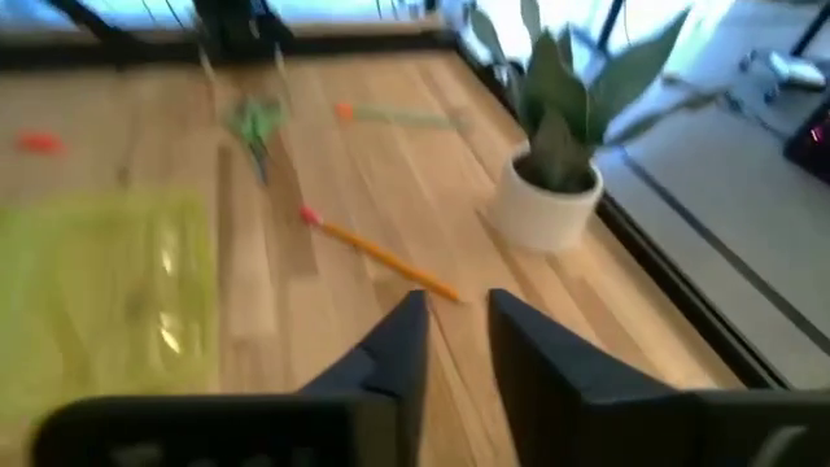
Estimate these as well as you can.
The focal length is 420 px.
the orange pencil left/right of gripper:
Left.
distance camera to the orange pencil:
15.9 inches.
